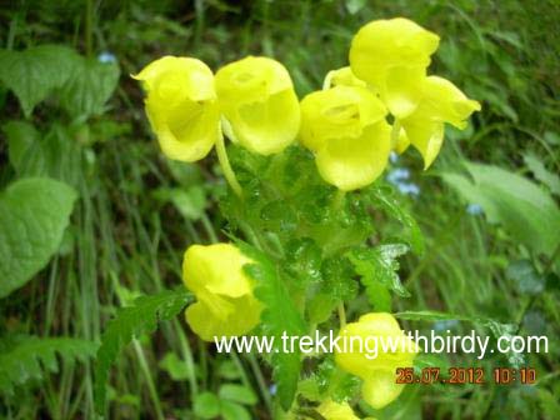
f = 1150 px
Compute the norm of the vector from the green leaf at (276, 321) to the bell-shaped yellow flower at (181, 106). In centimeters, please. Approximately 7.3 centimeters.
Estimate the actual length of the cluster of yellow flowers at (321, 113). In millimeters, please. I'd say 95 millimeters.
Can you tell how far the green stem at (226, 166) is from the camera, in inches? The camera is 13.5 inches from the green stem at (226, 166).
